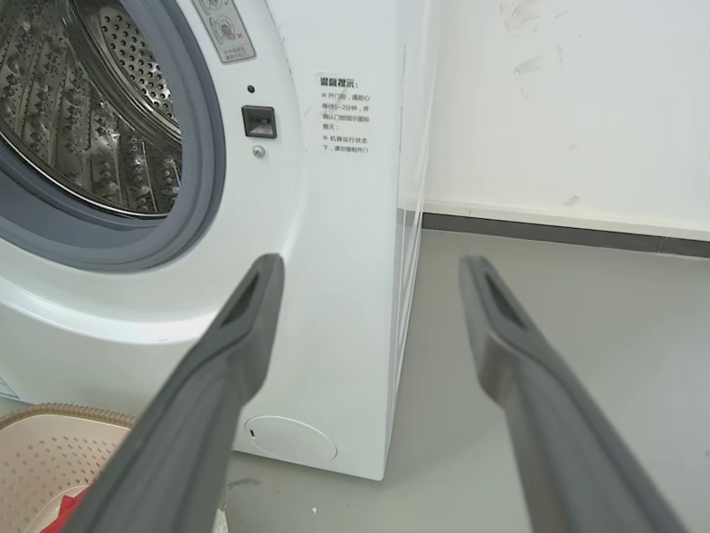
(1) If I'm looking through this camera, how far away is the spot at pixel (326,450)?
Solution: 53.8 centimeters
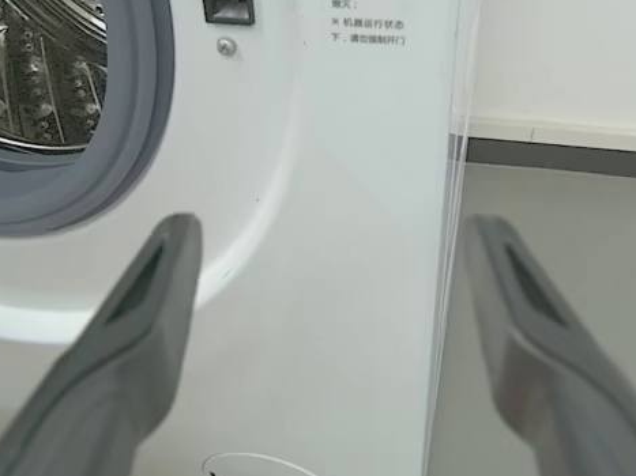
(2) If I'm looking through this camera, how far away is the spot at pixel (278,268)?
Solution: 36.0 centimeters
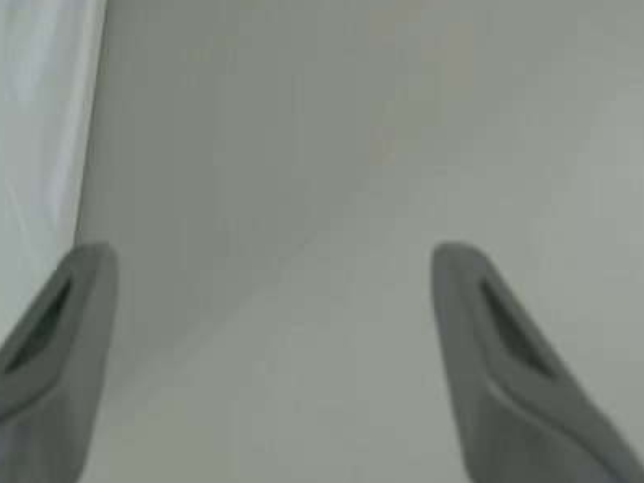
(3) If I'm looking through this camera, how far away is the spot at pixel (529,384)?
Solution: 8.9 centimeters
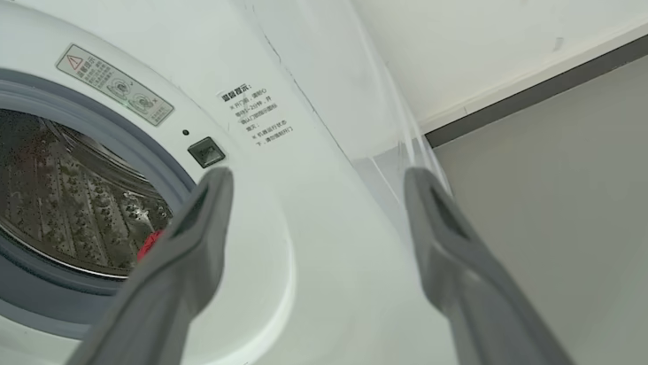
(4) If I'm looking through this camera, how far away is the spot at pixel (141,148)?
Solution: 33.9 centimeters
